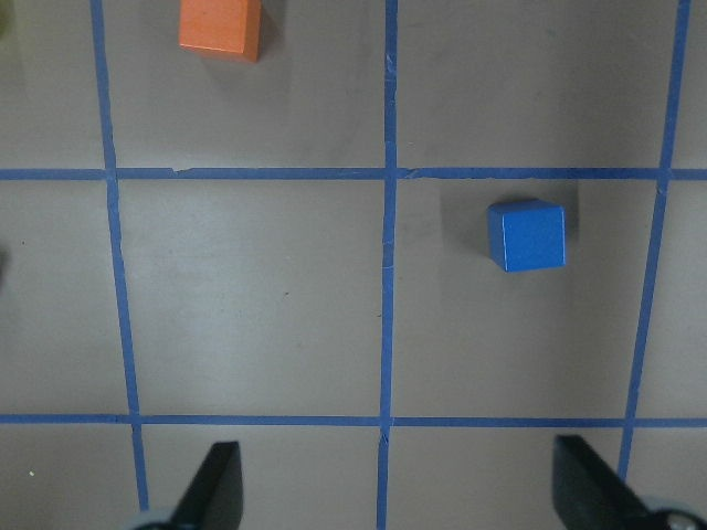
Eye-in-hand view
Query: Which is at a greater distance from the camera, the spot at x=593, y=52 or the spot at x=526, y=481?
1) the spot at x=593, y=52 2) the spot at x=526, y=481
Result: 2
Query: Which is farther from the spot the photo was taken from, the spot at x=202, y=508 or the spot at x=475, y=158?
1) the spot at x=475, y=158 2) the spot at x=202, y=508
Result: 1
Query: Depth reading at the spot at x=85, y=128?
1) 0.89 m 2) 0.44 m
Result: 2
Query: What's the camera depth reading for the spot at x=572, y=76?
1) 0.43 m 2) 0.67 m
Result: 1
Query: Along the viewing direction, how far away is the spot at x=604, y=99?
1) 0.29 m 2) 0.19 m 3) 0.43 m
Result: 3
